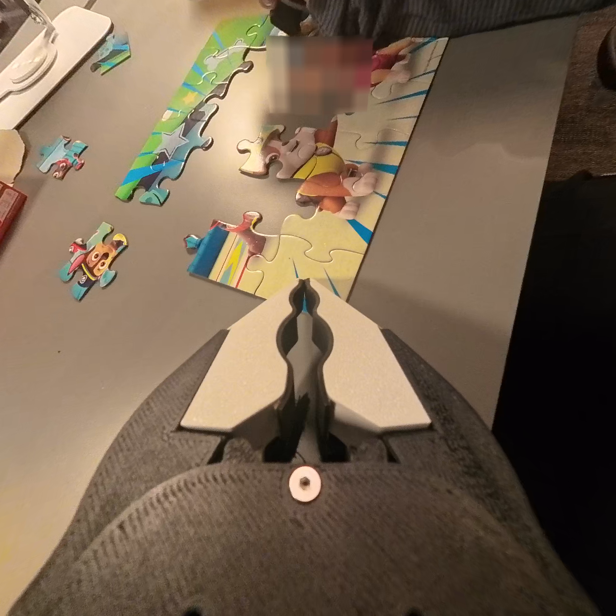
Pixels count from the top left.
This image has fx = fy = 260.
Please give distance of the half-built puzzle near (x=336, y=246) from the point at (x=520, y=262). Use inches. 3.8
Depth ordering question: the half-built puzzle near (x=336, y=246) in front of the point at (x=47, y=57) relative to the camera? yes
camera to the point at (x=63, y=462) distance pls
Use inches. 6.6
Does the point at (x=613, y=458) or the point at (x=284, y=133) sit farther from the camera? point at (x=284, y=133)
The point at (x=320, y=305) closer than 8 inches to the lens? yes
